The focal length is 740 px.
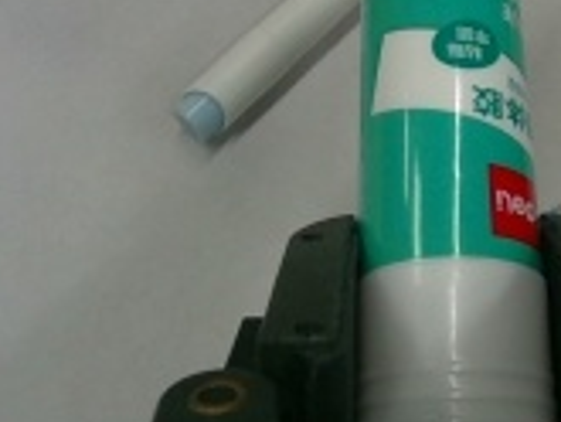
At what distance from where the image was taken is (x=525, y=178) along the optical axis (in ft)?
0.266

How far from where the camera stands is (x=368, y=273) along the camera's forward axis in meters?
0.081

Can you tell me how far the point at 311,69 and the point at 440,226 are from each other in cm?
11.4

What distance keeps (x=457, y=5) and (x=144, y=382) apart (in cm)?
10.9

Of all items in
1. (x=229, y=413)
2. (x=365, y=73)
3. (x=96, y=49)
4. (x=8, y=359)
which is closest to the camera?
(x=229, y=413)

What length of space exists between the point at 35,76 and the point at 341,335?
0.454 feet

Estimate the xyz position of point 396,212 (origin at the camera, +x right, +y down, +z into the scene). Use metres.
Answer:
(0.013, 0.000, 0.080)

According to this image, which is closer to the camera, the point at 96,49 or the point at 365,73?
the point at 365,73

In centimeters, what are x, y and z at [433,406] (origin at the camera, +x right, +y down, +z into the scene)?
(1.5, 1.9, 7.1)

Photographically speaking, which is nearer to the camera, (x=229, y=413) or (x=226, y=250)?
(x=229, y=413)

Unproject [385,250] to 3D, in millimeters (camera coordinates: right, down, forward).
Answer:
(12, 4, 79)

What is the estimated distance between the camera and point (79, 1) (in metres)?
0.191

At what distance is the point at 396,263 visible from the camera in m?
0.078

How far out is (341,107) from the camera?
0.591 feet

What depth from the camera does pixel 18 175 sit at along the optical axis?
0.178 m

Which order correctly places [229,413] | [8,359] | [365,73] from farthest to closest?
[8,359], [365,73], [229,413]

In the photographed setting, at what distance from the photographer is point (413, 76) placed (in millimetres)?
84

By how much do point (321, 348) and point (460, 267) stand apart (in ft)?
0.058

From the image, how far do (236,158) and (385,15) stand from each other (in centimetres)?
9.1

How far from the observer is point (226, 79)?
170 millimetres

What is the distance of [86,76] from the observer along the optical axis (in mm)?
185

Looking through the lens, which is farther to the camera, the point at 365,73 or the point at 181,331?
the point at 181,331
